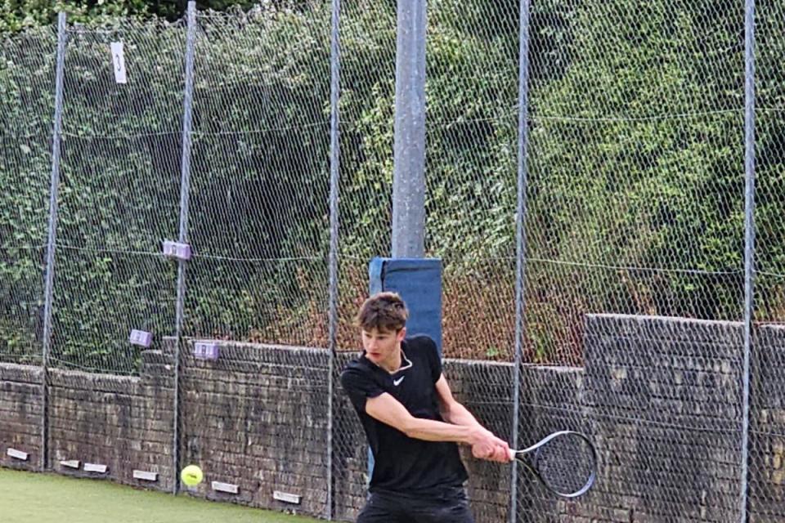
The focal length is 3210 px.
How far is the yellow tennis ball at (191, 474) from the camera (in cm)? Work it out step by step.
Edges: (191, 464), (191, 488)
True size ≈ 16.7 cm
Size in the image = 488 − 464 = 24 px
Distance from the camera = focal length × true size / size in the image = 3210 × 16.7 / 24 = 2233.6 cm
